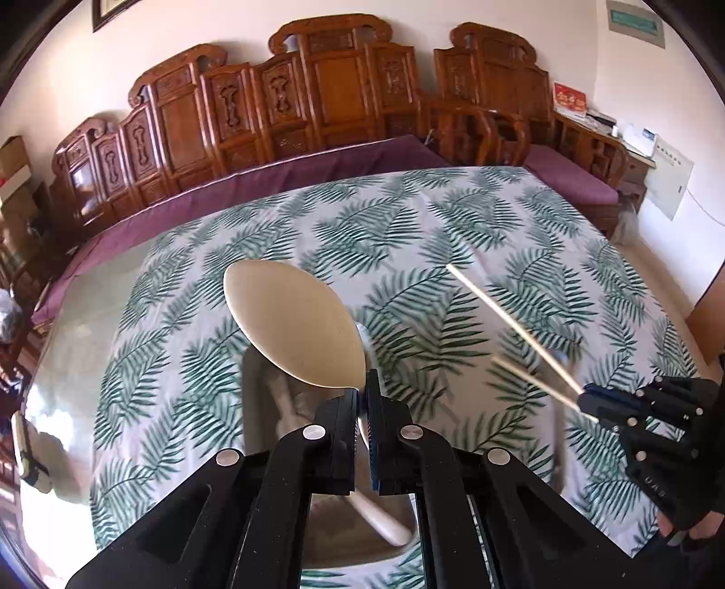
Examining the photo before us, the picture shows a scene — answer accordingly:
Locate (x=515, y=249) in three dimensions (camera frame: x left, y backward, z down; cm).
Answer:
(-24.5, -39.0, -9.3)

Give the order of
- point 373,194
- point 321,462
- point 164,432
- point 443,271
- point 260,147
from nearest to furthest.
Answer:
point 321,462 → point 164,432 → point 443,271 → point 373,194 → point 260,147

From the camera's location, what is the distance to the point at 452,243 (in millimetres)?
406

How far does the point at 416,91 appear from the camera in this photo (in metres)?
0.933

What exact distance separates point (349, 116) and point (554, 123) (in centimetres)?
112.0

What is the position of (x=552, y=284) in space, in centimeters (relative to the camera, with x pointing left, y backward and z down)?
(-27.7, -33.7, -3.5)

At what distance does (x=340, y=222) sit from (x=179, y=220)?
72.4cm

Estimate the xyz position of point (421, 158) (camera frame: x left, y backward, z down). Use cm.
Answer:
(-21.7, -89.3, -54.6)

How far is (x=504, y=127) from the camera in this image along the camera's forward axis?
2.202 feet

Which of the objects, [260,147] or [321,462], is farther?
[260,147]

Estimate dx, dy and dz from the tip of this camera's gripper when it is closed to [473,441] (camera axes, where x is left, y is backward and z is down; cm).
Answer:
(-10.5, -9.7, 9.1)

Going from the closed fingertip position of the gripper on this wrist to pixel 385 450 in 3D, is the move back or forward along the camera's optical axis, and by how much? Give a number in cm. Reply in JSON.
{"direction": "back", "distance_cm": 5.6}

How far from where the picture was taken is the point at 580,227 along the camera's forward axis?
1.401 feet

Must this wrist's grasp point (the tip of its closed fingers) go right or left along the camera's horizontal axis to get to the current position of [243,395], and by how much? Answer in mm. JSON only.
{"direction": "left", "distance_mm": 104}

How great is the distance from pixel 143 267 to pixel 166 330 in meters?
0.242

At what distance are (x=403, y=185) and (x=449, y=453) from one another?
0.560m

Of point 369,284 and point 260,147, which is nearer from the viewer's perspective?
point 369,284

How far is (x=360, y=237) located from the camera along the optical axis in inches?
16.87

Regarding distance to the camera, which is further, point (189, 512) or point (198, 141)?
point (198, 141)

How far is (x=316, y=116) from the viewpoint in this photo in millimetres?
956

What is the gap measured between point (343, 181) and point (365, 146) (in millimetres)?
599

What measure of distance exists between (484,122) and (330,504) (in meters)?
0.871

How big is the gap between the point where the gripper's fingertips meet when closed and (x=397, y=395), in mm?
150

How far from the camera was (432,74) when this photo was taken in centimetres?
91.2

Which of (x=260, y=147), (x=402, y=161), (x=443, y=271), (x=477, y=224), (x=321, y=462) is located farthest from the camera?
(x=260, y=147)

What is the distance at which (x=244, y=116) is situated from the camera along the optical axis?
35.17 inches

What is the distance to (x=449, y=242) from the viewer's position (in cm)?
41.0
